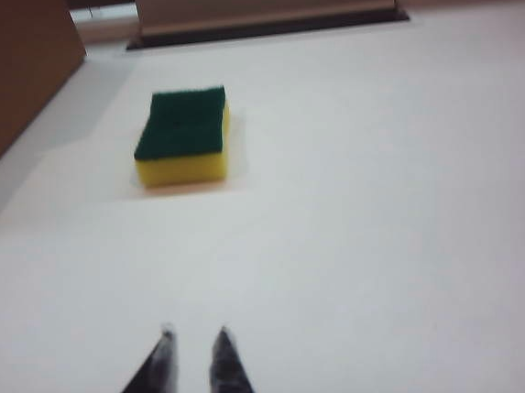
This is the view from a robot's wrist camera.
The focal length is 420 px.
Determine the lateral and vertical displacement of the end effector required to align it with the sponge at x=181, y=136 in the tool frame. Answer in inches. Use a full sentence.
To line the gripper up with the sponge at x=181, y=136 in its own frame, it should move 1.6 in left and 2.7 in down.
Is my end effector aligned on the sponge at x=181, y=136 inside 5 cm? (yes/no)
No
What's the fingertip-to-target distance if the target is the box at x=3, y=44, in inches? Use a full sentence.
The straight-line distance between the gripper tips and the box at x=3, y=44 is 16.3 in.
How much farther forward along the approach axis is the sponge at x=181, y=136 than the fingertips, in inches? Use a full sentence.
Depth-wise, along the approach, the sponge at x=181, y=136 lies in front of the fingers by 9.4 in.
